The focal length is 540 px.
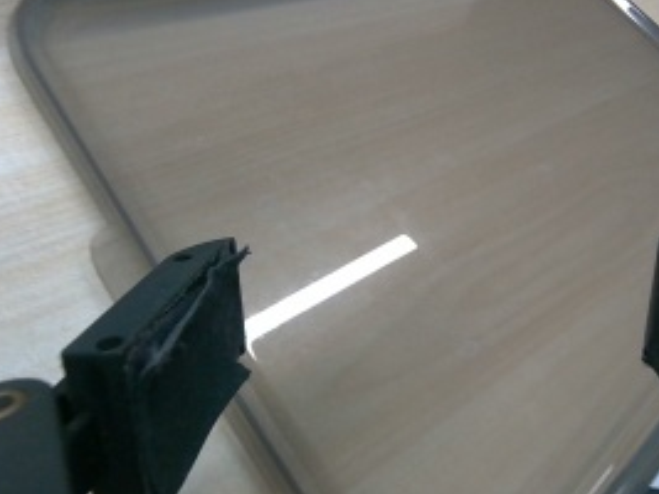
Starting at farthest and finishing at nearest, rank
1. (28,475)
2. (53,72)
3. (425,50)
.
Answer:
(425,50)
(53,72)
(28,475)

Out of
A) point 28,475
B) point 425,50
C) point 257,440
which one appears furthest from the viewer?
point 425,50

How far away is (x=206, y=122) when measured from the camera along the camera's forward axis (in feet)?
0.600

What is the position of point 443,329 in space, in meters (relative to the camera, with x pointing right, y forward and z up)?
(0.035, 0.163, -0.025)

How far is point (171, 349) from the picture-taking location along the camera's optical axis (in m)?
0.074

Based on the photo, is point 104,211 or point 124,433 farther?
point 104,211

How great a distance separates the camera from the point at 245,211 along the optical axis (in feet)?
0.553

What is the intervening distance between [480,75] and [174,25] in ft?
0.426

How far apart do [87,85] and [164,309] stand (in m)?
0.131

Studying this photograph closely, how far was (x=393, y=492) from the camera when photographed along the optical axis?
0.135 m

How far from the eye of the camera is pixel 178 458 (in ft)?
0.252

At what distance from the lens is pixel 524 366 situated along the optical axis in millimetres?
162

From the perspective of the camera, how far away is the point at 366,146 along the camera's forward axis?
0.195m

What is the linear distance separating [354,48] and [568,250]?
12.0 cm

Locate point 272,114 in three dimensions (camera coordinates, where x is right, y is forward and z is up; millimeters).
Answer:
(-19, 192, 47)

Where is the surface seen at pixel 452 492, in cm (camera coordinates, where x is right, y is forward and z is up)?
(3.2, 13.8, -6.4)

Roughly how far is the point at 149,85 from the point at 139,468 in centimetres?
14.6

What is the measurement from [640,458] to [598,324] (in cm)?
4.4

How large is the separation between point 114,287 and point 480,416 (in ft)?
0.345

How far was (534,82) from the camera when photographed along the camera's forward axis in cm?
24.5

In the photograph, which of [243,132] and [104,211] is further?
[243,132]

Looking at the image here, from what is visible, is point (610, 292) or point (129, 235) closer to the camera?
point (129, 235)

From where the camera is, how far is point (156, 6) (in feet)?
0.675
